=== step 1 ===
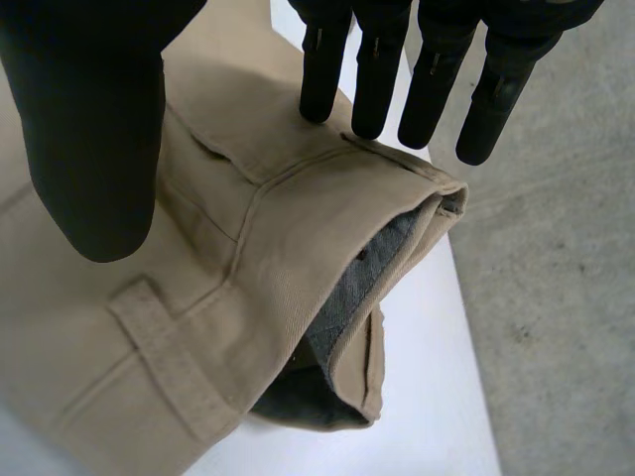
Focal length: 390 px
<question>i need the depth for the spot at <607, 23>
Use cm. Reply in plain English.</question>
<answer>Looks like 55.8 centimeters.</answer>
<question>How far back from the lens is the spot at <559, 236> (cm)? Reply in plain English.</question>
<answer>About 55.2 centimeters from the camera.</answer>
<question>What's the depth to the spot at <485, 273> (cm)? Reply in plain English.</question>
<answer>Somewhere near 60.8 centimeters.</answer>
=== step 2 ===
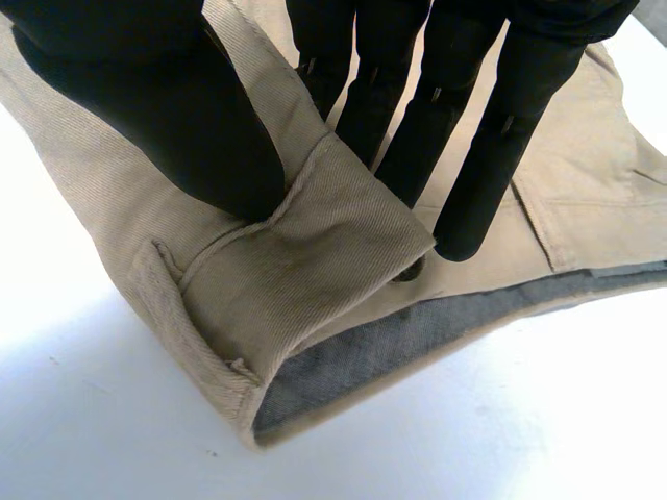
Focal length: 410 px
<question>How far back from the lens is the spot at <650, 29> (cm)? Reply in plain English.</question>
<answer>It's 54.2 centimeters away.</answer>
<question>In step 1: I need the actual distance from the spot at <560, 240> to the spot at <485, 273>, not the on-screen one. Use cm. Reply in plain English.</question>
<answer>The distance is about 11.2 centimeters.</answer>
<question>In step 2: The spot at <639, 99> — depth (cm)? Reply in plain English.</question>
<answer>41.2 centimeters.</answer>
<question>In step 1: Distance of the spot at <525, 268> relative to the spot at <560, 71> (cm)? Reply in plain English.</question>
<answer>The distance is about 30.4 centimeters.</answer>
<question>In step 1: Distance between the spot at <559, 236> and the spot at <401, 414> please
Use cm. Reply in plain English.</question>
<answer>35.4 centimeters</answer>
